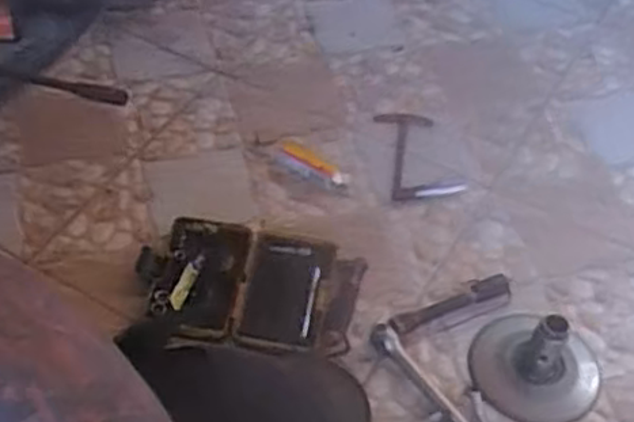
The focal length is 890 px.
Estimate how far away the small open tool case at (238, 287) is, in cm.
98.9
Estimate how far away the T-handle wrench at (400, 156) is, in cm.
113.0
